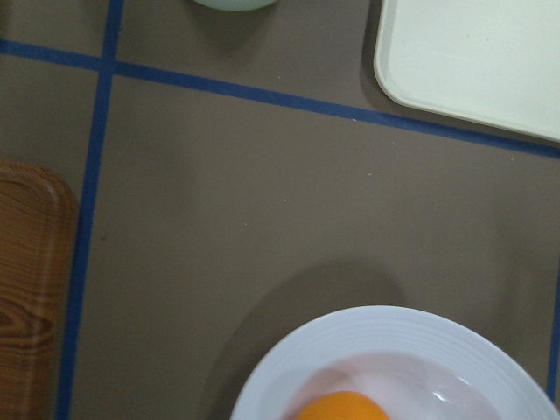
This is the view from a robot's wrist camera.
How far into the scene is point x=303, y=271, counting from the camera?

Approximately 32.5 cm.

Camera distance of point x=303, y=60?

The camera is 32.7 cm from point x=303, y=60.

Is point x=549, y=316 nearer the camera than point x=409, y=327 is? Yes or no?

No.

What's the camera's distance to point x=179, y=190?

Approximately 31.0 cm.

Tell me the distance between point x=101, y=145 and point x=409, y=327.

About 26.4 cm, straight-line.

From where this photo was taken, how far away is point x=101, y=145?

It's roughly 30.1 cm from the lens.

